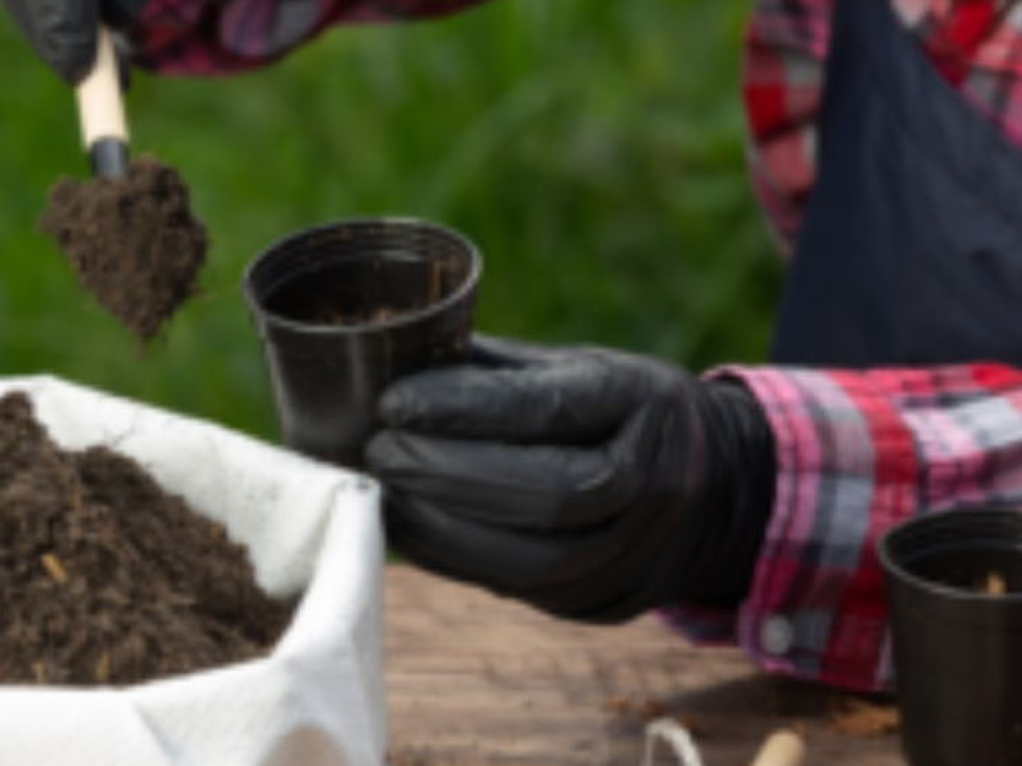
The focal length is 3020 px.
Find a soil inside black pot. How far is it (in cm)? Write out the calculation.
Pixel: (363, 292)
Endpoints: (265, 306), (461, 279)
Size in the image = sqrt((461 - 265)^2 + (306 - 279)^2) = 198 px
Real size: about 7.3 cm
Depth = focal length * real size / size in the image = 3020 * 7.3 / 198 = 111.3 cm
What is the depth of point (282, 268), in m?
1.11
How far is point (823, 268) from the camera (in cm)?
136.7
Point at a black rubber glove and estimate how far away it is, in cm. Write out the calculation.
Pixel: (577, 479)
Endpoints: (367, 450), (768, 503)
Size in the image = sqrt((768 - 367)^2 + (503 - 450)^2) = 404 px
Real size: about 14.8 cm
Depth = focal length * real size / size in the image = 3020 * 14.8 / 404 = 110.6 cm
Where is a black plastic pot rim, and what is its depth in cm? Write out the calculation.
Pixel: (374, 326)
Endpoints: (245, 295), (481, 263)
Size in the image = sqrt((481 - 245)^2 + (295 - 263)^2) = 238 px
Real size: about 8.4 cm
Depth = focal length * real size / size in the image = 3020 * 8.4 / 238 = 106.6 cm
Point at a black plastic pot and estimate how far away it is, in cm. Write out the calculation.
Pixel: (357, 323)
Endpoints: (279, 418), (438, 227)
Size in the image = sqrt((438 - 279)^2 + (418 - 227)^2) = 249 px
Real size: about 9.0 cm
Depth = focal length * real size / size in the image = 3020 * 9.0 / 249 = 109.2 cm
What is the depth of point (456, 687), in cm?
117.6
